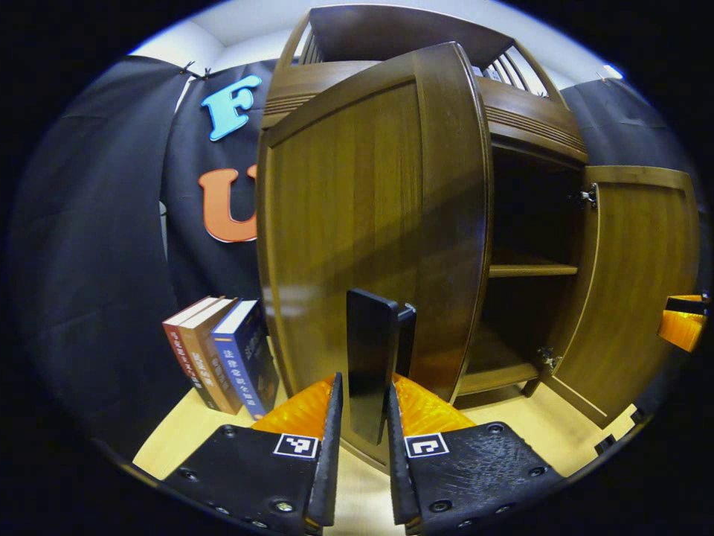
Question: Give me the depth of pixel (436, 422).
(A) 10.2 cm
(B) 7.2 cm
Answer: B

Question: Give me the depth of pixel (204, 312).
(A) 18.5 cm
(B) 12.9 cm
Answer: A

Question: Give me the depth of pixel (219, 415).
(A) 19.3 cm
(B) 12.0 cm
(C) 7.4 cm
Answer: A

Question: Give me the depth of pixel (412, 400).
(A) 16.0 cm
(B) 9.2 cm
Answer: B

